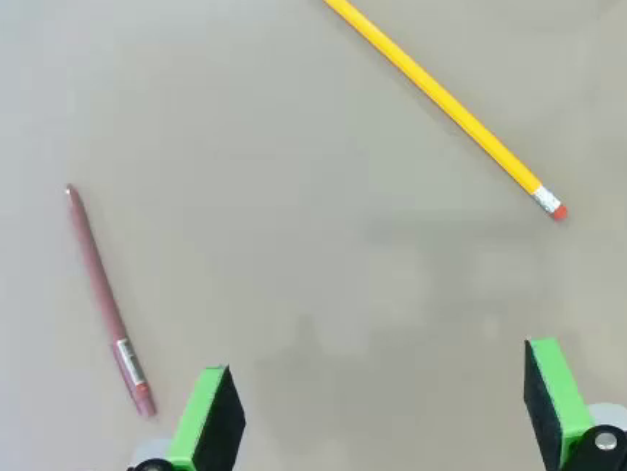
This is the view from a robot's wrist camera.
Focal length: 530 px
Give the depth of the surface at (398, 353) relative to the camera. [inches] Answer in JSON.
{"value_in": 9.7}
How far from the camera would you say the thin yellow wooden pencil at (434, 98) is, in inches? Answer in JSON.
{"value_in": 9.7}
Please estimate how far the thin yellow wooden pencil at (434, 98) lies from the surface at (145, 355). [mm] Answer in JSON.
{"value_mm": 209}
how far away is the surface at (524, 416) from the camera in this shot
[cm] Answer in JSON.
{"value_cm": 22.9}
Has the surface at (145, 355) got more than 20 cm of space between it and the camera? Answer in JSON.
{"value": true}
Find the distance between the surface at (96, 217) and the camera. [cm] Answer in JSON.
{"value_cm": 30.1}
